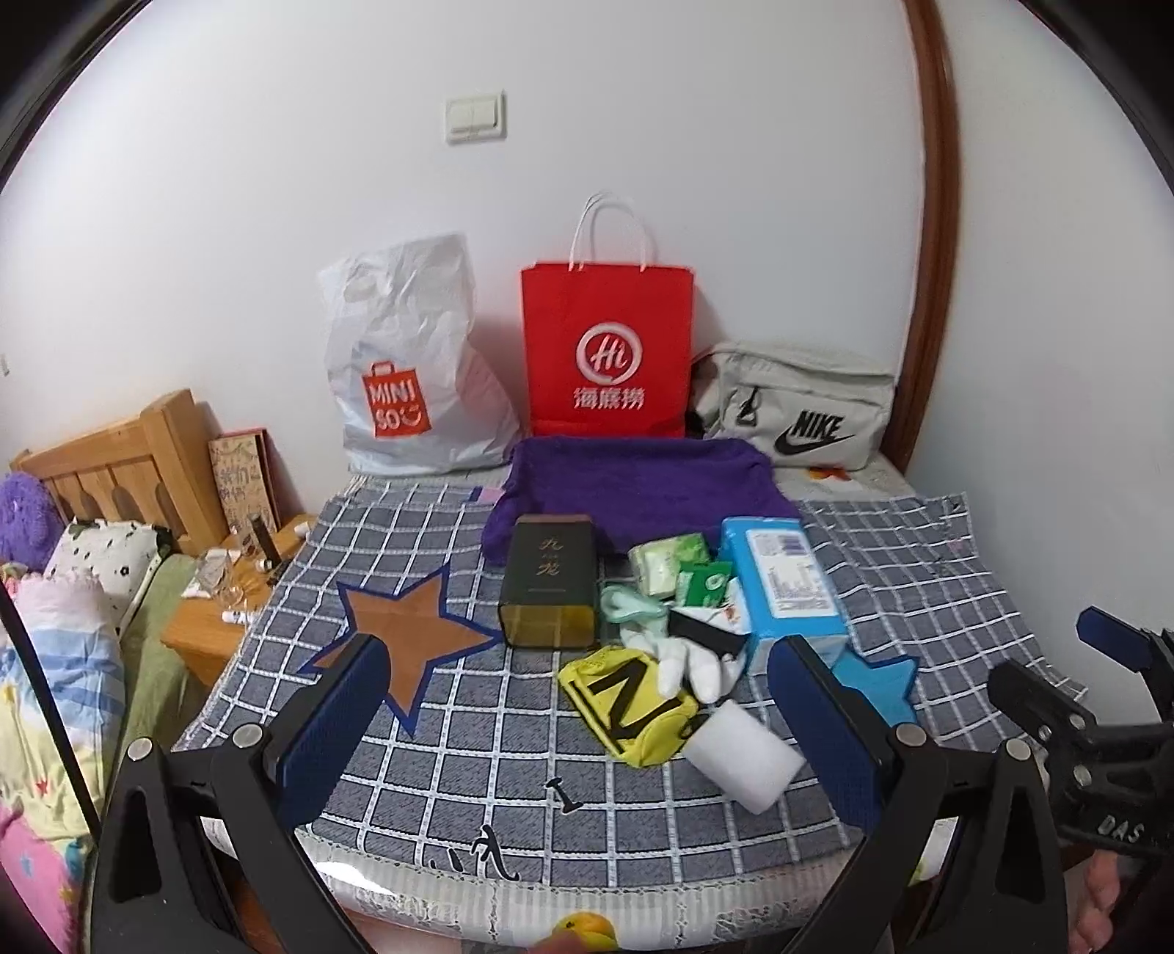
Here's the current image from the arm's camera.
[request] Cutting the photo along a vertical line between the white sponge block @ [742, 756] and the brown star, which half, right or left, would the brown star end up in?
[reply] Left
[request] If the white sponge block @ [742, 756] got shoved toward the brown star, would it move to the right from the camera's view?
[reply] No
